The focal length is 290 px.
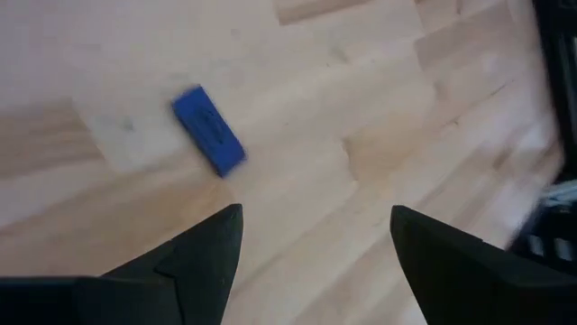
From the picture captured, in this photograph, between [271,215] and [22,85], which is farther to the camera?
[271,215]

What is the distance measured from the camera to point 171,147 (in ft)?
0.51

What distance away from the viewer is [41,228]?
126 mm

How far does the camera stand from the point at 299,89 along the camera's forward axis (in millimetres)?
199

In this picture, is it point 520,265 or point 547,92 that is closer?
point 520,265

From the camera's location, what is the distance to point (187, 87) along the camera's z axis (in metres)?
0.16

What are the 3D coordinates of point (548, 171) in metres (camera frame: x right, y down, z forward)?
(0.387, 0.008, 0.434)

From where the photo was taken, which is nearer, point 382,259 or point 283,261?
point 283,261

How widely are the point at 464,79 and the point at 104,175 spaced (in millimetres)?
342

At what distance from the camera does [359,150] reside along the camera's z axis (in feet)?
0.75

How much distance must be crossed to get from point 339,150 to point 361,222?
6.0 centimetres

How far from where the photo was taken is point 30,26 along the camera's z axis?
12.4 centimetres

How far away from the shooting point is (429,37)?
27.9 centimetres

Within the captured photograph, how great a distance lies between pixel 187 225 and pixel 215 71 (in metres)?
0.09

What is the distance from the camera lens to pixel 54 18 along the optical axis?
0.421 ft

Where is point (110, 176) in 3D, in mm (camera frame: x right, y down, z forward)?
(-87, 5, 139)

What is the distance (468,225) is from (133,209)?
32.3cm
